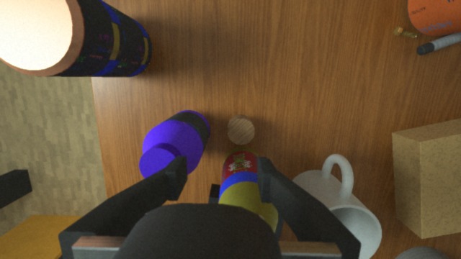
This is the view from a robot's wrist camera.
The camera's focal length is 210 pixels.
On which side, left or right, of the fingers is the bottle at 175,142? left
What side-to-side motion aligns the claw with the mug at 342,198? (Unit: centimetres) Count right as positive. +11.7
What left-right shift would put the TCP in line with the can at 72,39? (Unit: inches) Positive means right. -3.5
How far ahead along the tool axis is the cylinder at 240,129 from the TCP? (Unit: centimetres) 8.6
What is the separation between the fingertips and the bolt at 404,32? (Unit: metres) 0.251
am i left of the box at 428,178 yes
